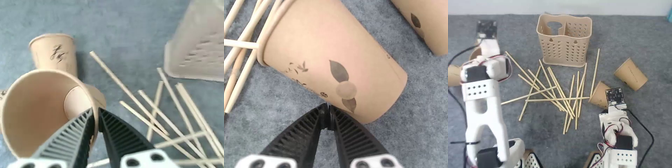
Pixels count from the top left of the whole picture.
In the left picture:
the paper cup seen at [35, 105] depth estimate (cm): 16.1
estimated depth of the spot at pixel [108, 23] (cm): 31.1
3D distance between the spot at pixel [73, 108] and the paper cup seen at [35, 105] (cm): 4.5
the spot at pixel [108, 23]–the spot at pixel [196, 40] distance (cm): 18.4
